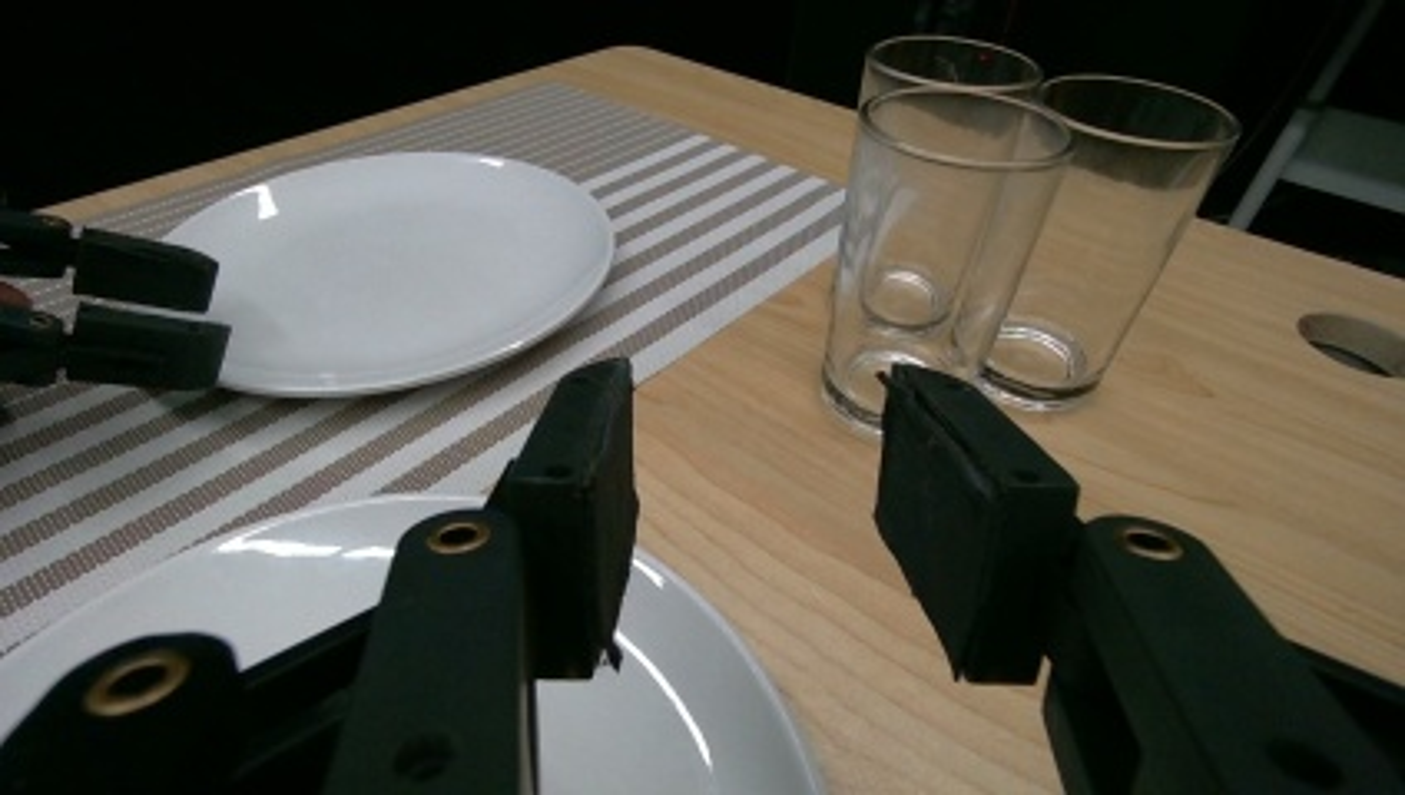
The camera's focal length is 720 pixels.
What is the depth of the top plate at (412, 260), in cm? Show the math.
Actual span ≈ 17.6 cm
Edges: (210, 310), (607, 221)
Span in the image = √((607 - 210)² + (310 - 221)²) = 407 px
Distance from the camera = focal length × actual span / span in the image = 720 × 17.6 / 407 = 31.1 cm
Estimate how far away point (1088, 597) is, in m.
0.067
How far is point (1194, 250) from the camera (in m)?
0.390
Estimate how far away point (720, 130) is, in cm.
49.1
